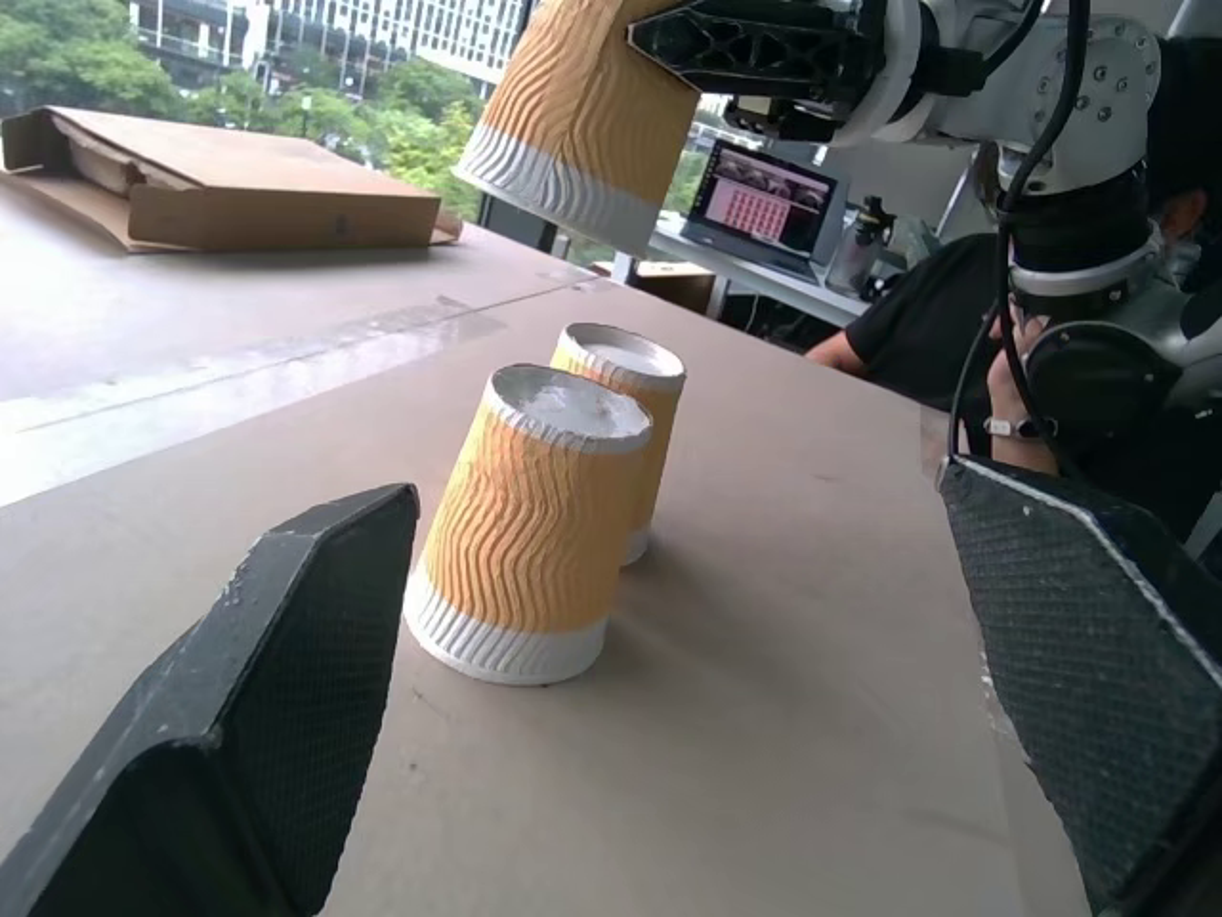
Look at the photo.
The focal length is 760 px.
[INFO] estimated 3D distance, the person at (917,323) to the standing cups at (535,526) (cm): 93.2
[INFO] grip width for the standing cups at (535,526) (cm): 5.9
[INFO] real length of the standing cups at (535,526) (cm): 10.1
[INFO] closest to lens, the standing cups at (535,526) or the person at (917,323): standing cups
